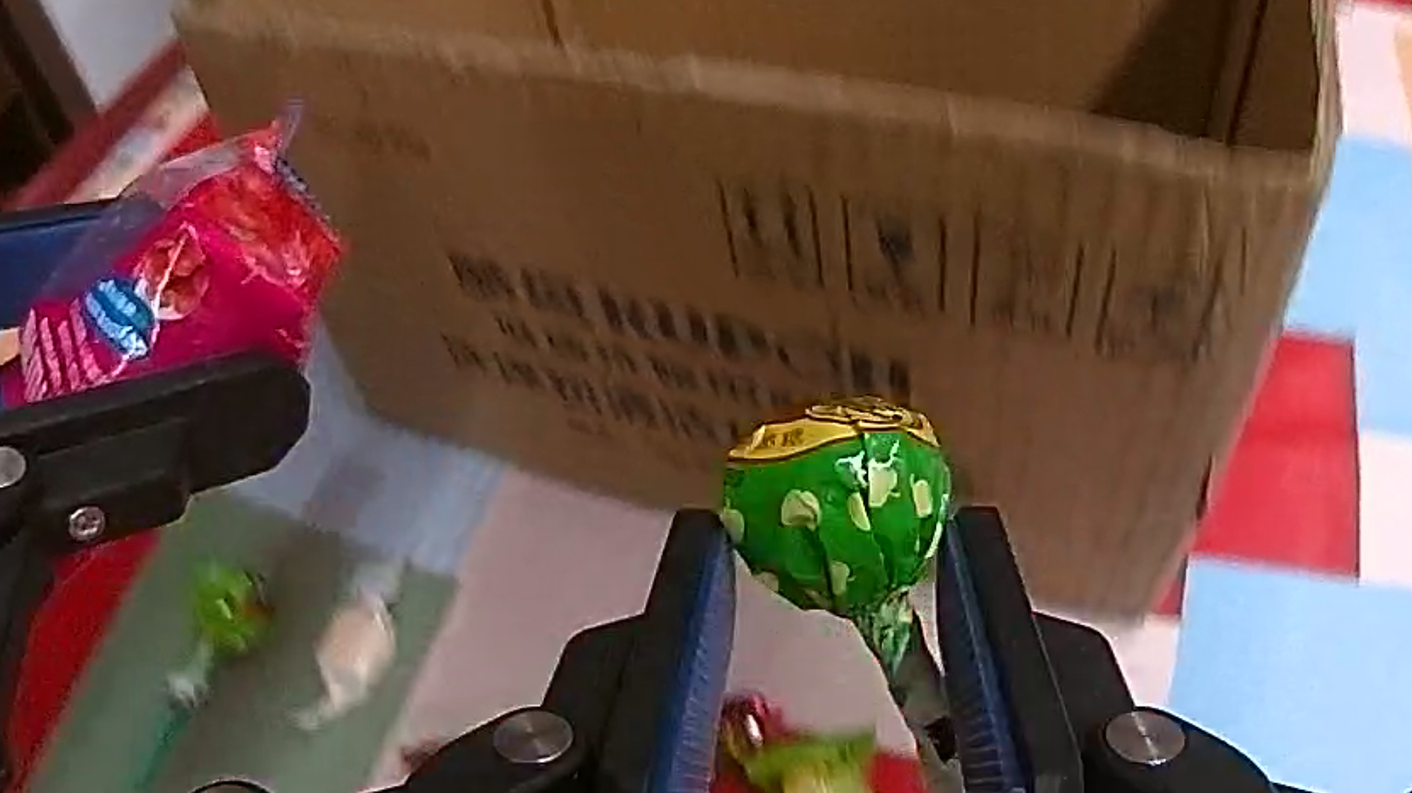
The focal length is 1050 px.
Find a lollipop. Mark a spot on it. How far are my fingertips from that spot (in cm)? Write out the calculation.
Where the fingertips would meet: at (844, 547), depth ≈ 12.9 cm
Lollipop: at (833, 494), depth ≈ 10.6 cm
Ahead = object depth - fingertip depth = 10.6 - 12.9 = -2.3 cm
Right of the fingertips ≈ -0.1 cm
Down from the fingertips ≈ -1.2 cm
Distance = sqrt(ahead^2 + right^2 + down^2) = sqrt((-2.3)^2 + (-0.1)^2 + (-1.2)^2) = 2.6 cm
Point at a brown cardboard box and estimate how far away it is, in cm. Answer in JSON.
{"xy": [711, 104], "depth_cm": 15.7}
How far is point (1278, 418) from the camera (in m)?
0.28
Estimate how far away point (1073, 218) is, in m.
0.15
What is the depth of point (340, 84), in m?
0.18
